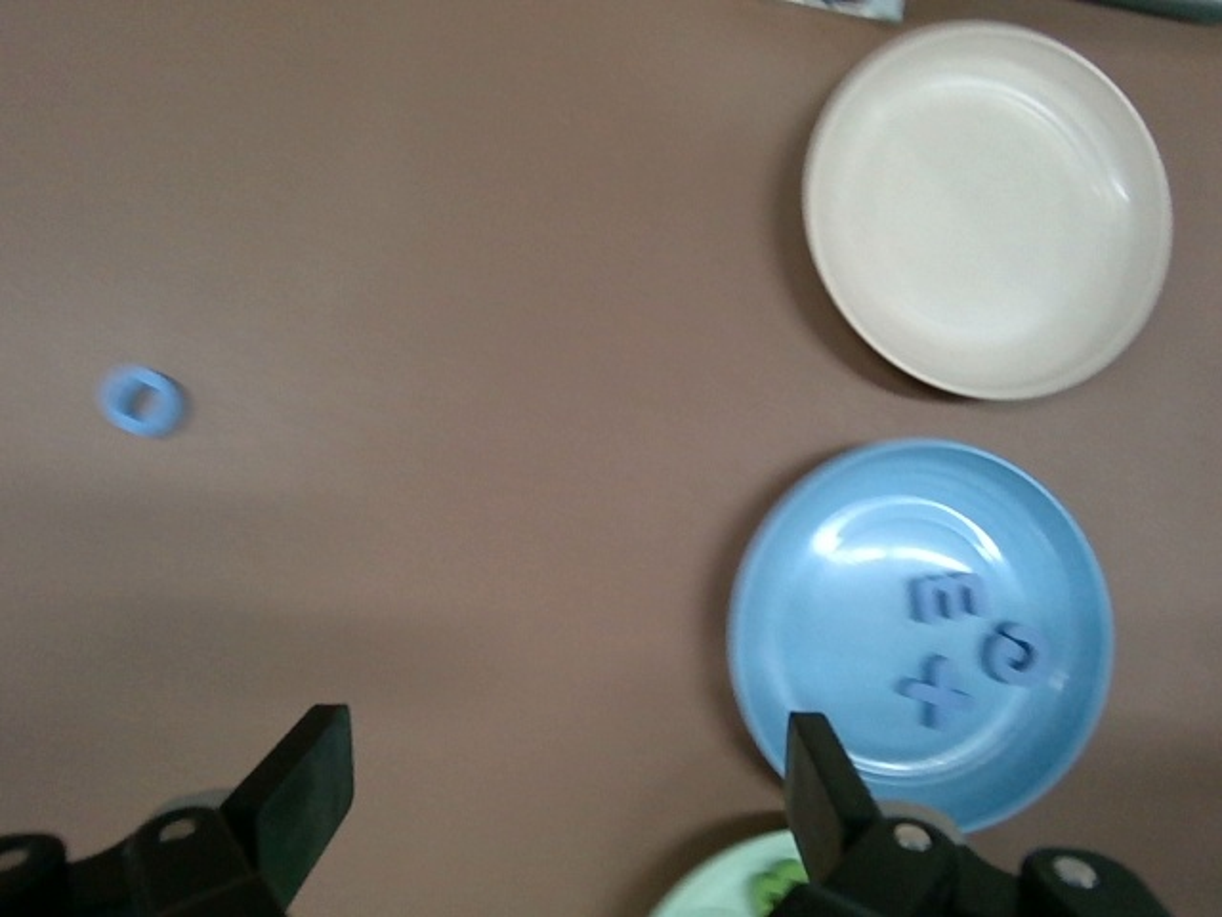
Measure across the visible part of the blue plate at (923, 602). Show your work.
Physical span ≈ 19.4 cm
Edges: (742, 567), (1108, 682)
Span in pixels = √((1108 - 742)² + (682 - 567)²) = 384 px
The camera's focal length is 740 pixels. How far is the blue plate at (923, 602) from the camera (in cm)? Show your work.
Distance from the camera = focal length × physical span / span in pixels = 740 × 19.4 / 384 = 37.4 cm
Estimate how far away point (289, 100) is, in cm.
36.7
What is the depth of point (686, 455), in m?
0.377
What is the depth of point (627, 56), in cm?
38.4
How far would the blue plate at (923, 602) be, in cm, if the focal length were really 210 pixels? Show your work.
Distance from the camera = focal length × physical span / span in pixels = 210 × 19.4 / 384 = 10.6 cm
